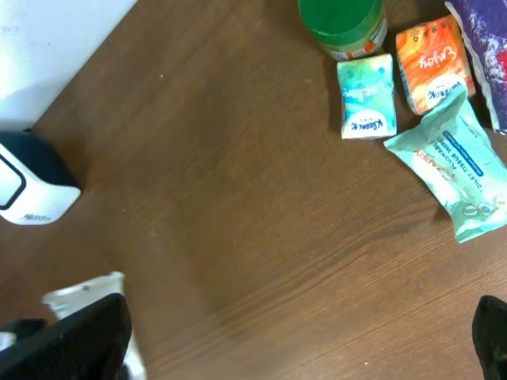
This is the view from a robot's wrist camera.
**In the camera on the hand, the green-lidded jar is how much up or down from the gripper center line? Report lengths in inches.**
3.1 inches up

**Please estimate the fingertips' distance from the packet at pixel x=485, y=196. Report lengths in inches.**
10.0 inches

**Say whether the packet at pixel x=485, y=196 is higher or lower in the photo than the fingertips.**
higher

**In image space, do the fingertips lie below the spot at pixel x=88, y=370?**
no

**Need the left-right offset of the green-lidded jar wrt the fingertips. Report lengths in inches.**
1.5 inches right

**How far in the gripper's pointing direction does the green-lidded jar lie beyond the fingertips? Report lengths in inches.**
9.0 inches

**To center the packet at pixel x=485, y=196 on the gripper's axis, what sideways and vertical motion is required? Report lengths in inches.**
6.2 inches right and 2.2 inches down

